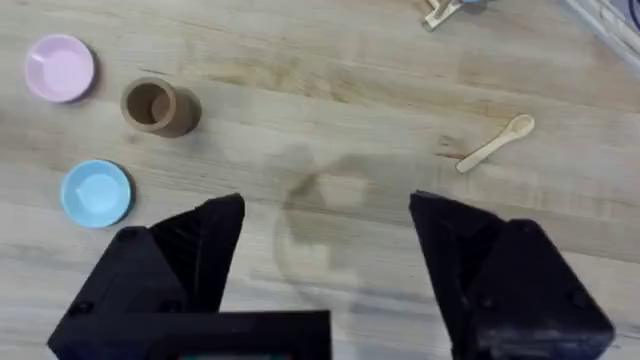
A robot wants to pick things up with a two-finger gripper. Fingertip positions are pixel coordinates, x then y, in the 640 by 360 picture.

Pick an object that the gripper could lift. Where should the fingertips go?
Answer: [[147, 142], [177, 78]]

